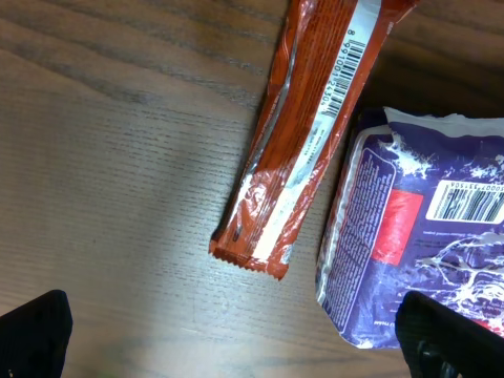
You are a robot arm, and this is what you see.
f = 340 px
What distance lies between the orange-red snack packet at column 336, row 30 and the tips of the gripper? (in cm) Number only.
11.3
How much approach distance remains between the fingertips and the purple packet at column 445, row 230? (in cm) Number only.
5.3
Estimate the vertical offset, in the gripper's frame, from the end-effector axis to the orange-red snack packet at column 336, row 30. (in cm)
6.9 up
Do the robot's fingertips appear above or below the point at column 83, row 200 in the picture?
below
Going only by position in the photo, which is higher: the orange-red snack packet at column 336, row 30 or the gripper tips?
the orange-red snack packet at column 336, row 30
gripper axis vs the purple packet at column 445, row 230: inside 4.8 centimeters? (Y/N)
N
